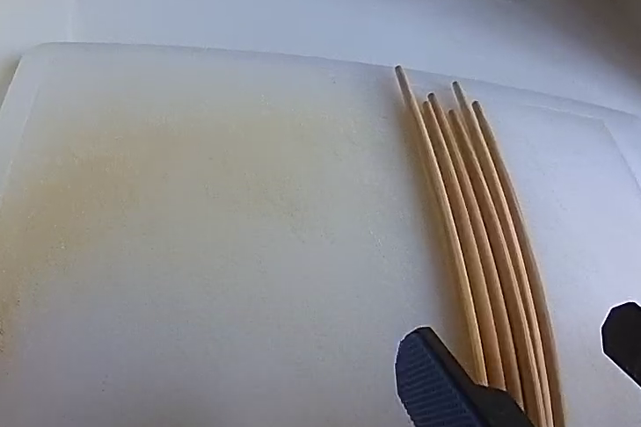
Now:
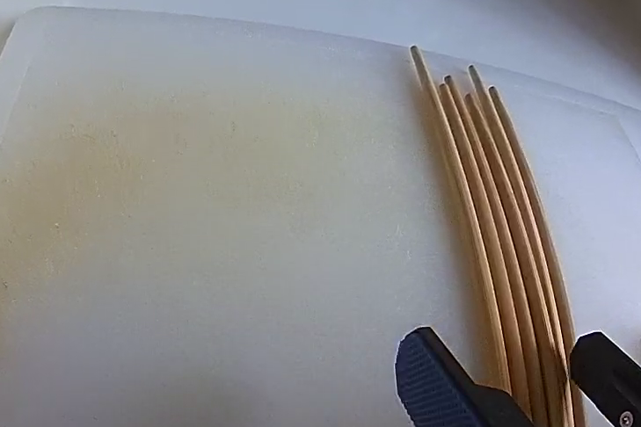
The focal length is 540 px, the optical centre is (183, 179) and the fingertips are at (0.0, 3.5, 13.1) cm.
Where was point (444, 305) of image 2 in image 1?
[426, 312]
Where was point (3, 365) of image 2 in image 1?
[10, 370]
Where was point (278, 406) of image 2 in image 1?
[276, 405]
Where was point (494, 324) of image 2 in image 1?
[473, 332]
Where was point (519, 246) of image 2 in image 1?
[498, 255]
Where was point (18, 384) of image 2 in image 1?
[23, 386]
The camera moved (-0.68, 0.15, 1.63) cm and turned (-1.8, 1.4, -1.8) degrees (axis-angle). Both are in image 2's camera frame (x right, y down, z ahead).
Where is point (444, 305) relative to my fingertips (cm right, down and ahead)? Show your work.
In image 1: (426, 312)
Lens distortion: too large to triangulate
Depth ~ 16.0 cm
Right of the camera ~ 8.6 cm
Down from the camera ~ 4.2 cm
Offset = (right, down, depth) - fingertips = (8.6, 4.2, 16.0) - (0.0, 3.5, 13.1) = (8.6, 0.7, 2.9) cm
Would the fingertips close on that exact spot? no
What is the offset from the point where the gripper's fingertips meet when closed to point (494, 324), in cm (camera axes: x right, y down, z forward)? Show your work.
In image 1: (473, 332)
Lens distortion: too large to triangulate
Depth ~ 15.2 cm
Right of the camera ~ 10.3 cm
Down from the camera ~ 4.8 cm
Offset = (right, down, depth) - fingertips = (10.3, 4.8, 15.2) - (0.0, 3.5, 13.1) = (10.3, 1.3, 2.1) cm
Would the fingertips close on that exact spot? no
